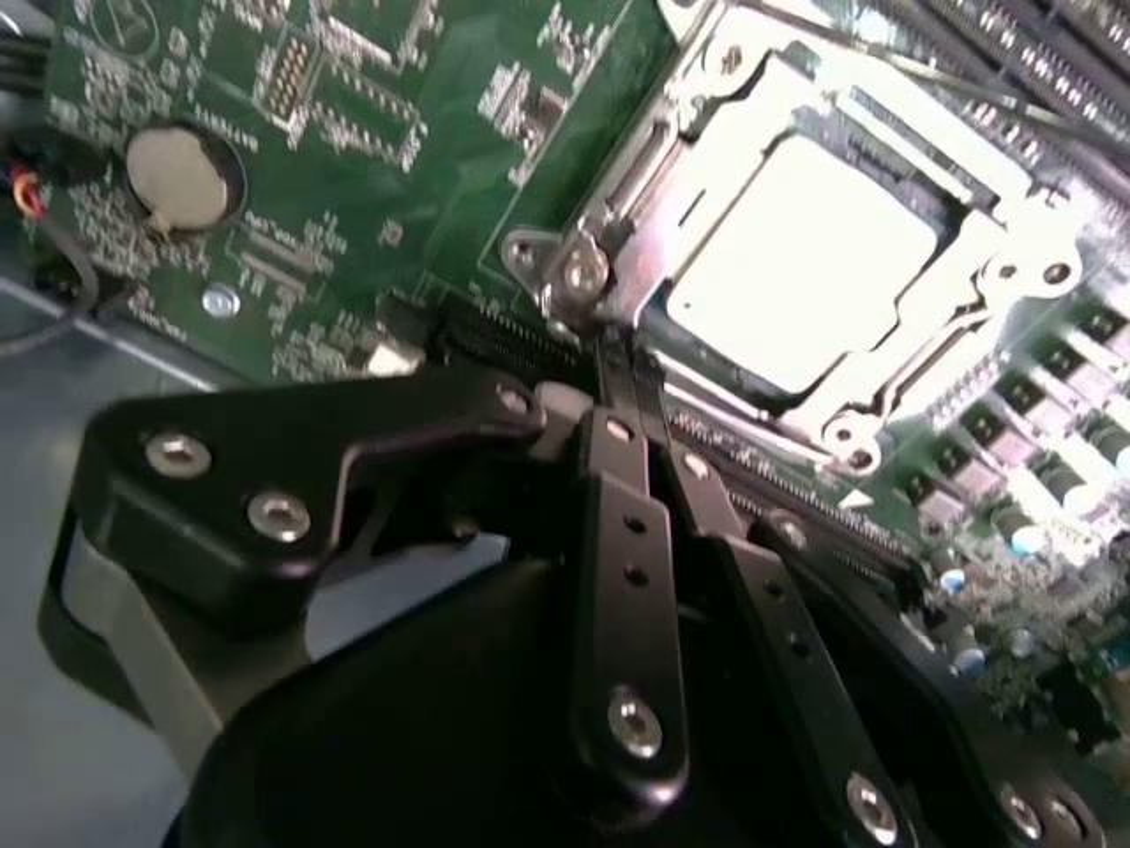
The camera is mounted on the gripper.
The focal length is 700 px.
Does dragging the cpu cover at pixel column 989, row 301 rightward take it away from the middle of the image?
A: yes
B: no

A

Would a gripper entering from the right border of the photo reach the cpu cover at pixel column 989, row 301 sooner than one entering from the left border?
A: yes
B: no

A

